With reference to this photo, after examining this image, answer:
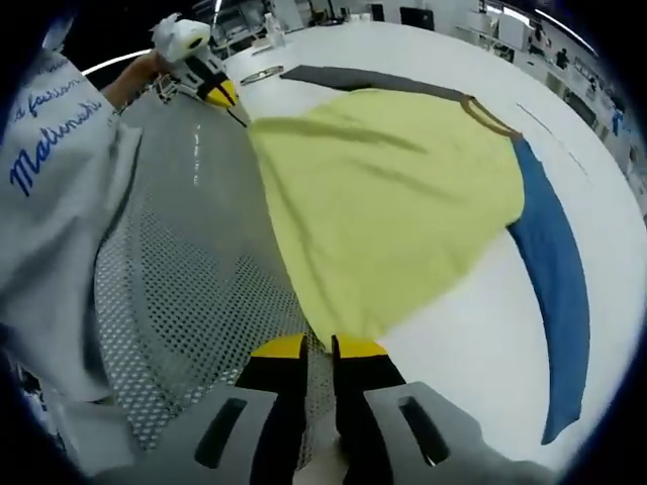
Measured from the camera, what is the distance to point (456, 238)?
176 mm

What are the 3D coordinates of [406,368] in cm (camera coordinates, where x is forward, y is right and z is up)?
(14.2, 7.1, -10.3)

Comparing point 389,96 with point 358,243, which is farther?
point 389,96

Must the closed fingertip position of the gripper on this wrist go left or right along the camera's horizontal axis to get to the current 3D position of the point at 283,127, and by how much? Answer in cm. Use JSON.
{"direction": "left", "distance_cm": 7.0}

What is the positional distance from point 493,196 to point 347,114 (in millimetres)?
243

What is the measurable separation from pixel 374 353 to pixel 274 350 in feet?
0.15

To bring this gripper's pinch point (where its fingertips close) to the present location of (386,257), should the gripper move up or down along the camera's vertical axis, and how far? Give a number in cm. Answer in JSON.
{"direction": "up", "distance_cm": 4.2}

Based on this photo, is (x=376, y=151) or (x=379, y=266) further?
(x=376, y=151)

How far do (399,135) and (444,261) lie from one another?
180 millimetres

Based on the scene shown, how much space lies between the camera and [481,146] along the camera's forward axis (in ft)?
0.71

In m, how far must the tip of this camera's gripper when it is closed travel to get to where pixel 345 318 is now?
0.04

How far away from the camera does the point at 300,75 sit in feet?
1.39

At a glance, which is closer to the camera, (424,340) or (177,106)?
(424,340)

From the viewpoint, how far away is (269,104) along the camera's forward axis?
0.38m

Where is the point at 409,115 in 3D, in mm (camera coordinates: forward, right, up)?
(266, 137, 194)

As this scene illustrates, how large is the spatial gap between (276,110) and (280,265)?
32.1cm

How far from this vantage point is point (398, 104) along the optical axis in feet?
0.93

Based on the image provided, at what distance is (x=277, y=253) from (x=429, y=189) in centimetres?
17.5

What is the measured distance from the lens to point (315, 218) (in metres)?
0.22

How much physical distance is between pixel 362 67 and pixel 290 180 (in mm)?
412

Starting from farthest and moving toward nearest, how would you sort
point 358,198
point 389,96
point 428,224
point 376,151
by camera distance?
point 389,96
point 376,151
point 358,198
point 428,224

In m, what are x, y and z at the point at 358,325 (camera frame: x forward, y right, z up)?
(0.161, 0.030, -0.067)

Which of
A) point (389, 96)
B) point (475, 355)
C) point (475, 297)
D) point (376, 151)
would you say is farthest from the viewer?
point (389, 96)

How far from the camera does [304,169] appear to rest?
0.26 m

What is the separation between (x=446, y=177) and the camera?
20.8 centimetres

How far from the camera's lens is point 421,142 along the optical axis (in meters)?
0.24

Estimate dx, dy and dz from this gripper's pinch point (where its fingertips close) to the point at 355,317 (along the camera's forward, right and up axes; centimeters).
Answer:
(3.7, 1.7, -0.6)
